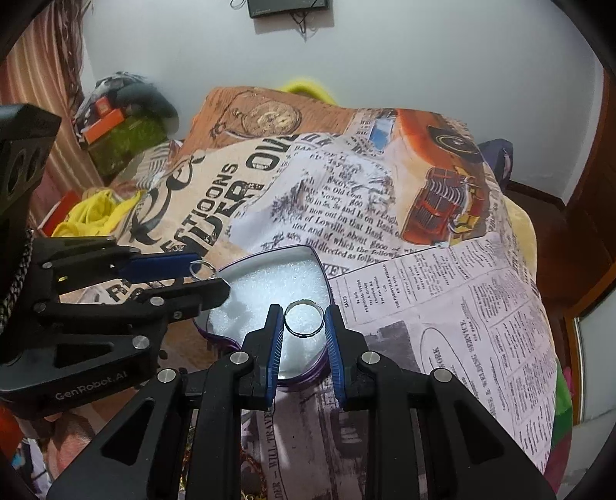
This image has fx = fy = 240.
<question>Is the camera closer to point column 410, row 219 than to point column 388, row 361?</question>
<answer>no</answer>
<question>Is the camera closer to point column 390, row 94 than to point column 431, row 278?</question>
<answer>no</answer>
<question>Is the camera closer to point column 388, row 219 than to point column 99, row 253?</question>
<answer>no</answer>
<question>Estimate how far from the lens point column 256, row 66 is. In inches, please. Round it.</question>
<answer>39</answer>
